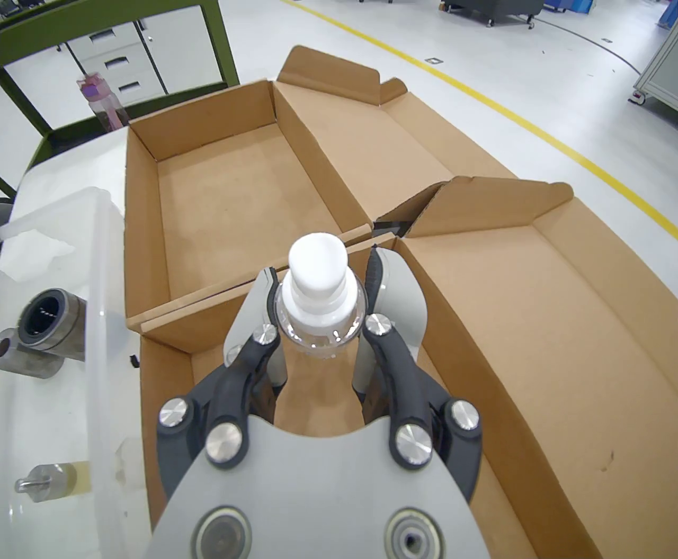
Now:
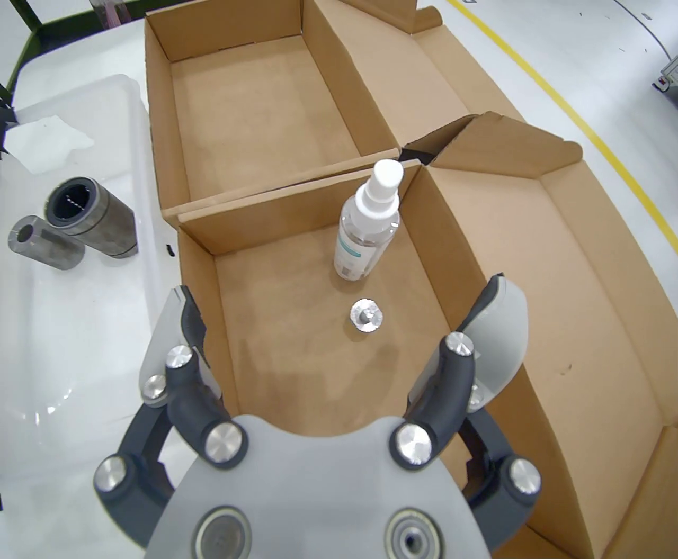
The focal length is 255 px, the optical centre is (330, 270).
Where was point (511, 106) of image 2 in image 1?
[488, 156]
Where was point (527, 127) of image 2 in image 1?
[505, 180]
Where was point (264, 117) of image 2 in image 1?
[243, 203]
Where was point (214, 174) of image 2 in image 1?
[194, 264]
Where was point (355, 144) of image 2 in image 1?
[333, 218]
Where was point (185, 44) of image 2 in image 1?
[169, 144]
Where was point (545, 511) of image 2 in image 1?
out of view
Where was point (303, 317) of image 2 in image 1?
[287, 420]
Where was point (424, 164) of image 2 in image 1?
[398, 236]
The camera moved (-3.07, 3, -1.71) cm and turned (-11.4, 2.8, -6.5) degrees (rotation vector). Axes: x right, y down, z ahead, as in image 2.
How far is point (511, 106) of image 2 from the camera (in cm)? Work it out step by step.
Same point in image 1: (488, 156)
Lens distortion: too large to triangulate
Depth by eye ≈ 34.8 cm
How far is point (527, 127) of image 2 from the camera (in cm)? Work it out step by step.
Same point in image 1: (505, 180)
Lens distortion: too large to triangulate
Depth by eye ≈ 21.7 cm
